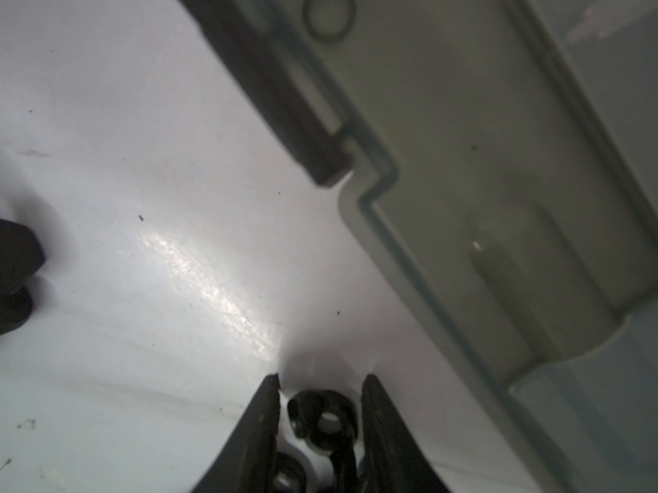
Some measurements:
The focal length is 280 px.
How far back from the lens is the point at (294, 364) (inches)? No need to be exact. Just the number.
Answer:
4
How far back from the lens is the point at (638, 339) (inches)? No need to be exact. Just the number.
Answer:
3
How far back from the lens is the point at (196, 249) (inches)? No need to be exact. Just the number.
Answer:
4
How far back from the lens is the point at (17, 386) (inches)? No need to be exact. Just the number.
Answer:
4
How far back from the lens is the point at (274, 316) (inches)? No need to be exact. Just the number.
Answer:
4
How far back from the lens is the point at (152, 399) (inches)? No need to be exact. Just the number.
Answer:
4
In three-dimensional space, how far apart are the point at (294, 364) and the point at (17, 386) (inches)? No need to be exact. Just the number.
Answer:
5
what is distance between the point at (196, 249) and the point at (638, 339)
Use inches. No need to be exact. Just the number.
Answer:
6
